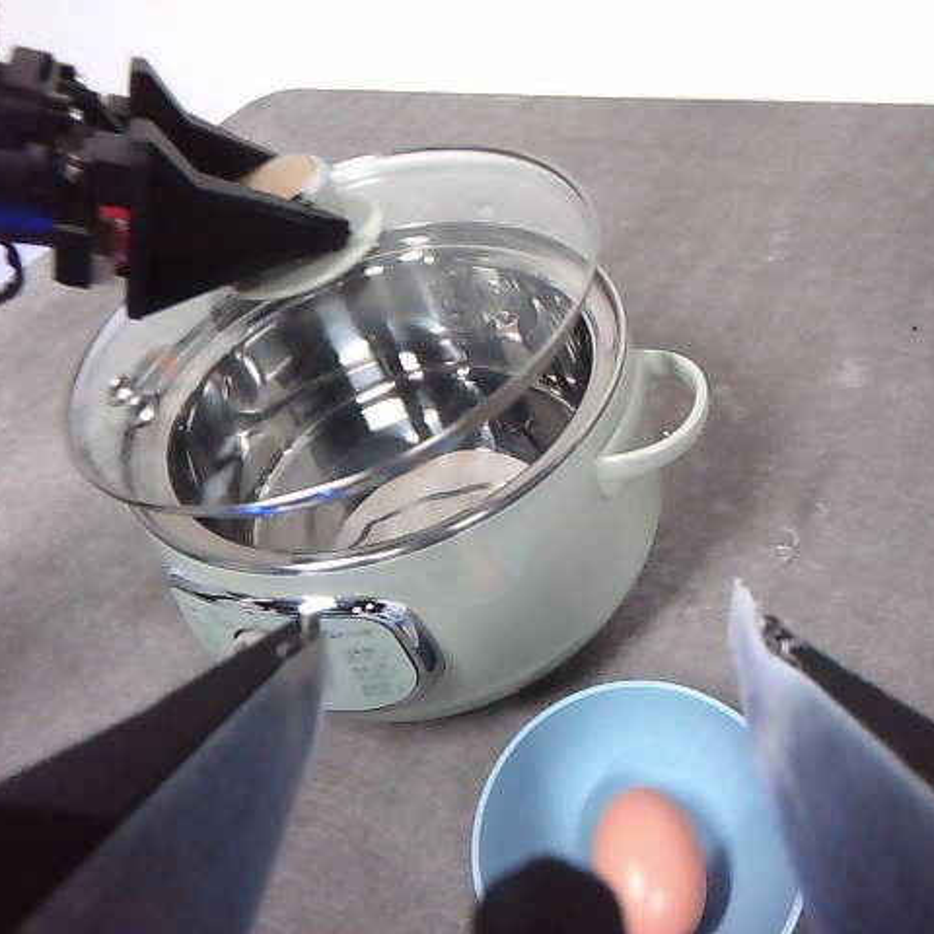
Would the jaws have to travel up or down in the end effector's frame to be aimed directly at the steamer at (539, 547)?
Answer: down
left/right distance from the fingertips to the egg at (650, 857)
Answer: 4.3 cm to the right
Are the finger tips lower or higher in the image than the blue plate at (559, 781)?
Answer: higher
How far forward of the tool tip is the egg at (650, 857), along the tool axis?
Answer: 13.4 cm
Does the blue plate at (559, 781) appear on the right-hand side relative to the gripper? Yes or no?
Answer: yes
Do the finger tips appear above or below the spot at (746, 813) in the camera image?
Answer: above
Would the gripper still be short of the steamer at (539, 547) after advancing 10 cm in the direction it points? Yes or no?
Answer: yes
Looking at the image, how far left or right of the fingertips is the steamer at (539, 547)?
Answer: 0.2 cm to the right
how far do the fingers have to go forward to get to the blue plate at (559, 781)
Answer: 17.3 cm
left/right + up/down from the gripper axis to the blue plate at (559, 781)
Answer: 1.0 cm to the right and 17.8 cm down
